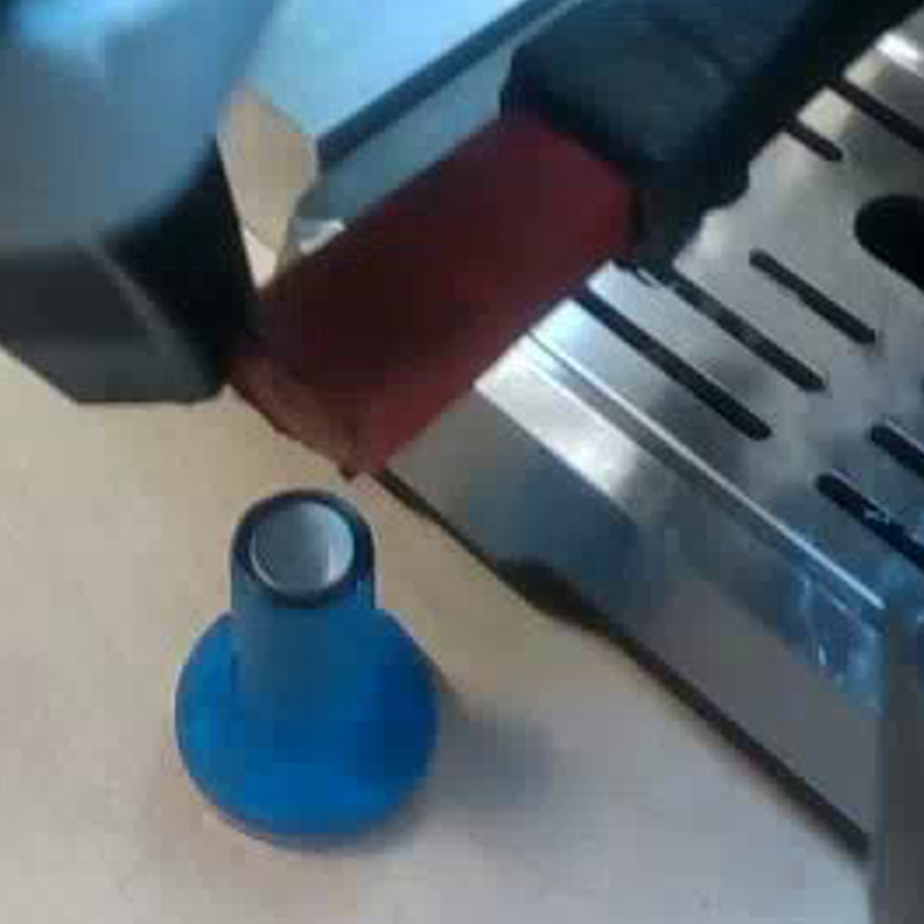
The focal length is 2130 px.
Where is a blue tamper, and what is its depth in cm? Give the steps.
Pixel: (309, 694)
Edge pixels: (209, 631), (435, 718)
Size in pixels = sqrt((435 - 209)^2 + (718 - 631)^2) = 242 px
Physical size: about 4.7 cm
Depth = focal length * physical size / size in pixels = 2130 * 4.7 / 242 = 41.4 cm
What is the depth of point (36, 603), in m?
0.438
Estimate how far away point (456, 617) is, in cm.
43.4
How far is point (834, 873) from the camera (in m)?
0.399
